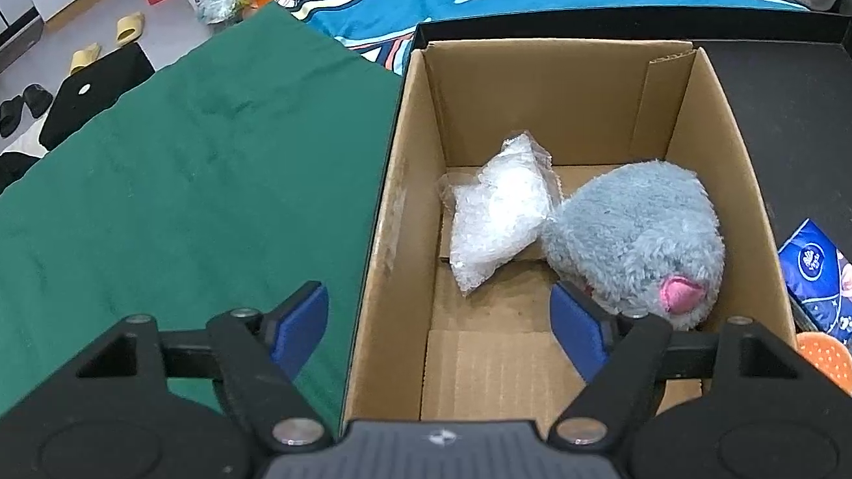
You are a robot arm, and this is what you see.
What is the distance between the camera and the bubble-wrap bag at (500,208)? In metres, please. About 0.223 metres from the camera.
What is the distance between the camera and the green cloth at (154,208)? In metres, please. About 0.341 metres from the camera.
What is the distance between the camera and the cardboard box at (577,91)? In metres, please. About 0.243 metres from the camera.
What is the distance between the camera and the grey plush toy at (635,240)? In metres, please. About 0.169 metres from the camera.
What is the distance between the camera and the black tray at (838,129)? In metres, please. About 0.271 metres from the camera.
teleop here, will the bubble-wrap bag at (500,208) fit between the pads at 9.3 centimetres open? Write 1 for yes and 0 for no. 1
